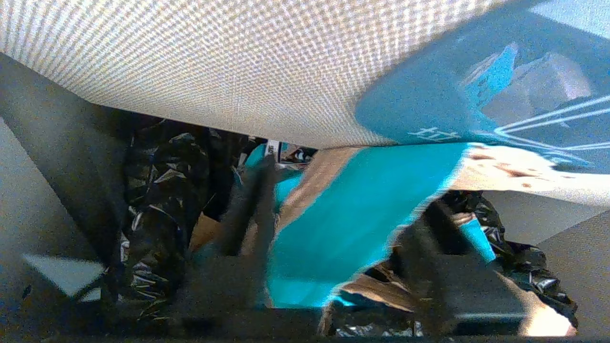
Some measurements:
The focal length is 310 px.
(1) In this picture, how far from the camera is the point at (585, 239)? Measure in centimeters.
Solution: Around 38.4 cm.
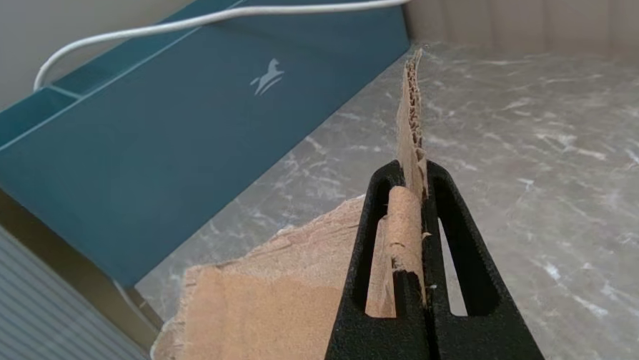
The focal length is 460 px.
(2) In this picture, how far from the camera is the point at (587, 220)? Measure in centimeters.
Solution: Around 34.2 cm.
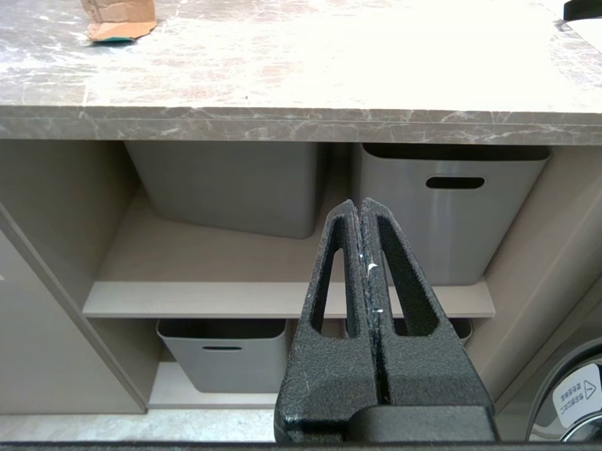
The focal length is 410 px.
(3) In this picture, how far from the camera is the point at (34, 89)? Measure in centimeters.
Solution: Around 39.2 cm.
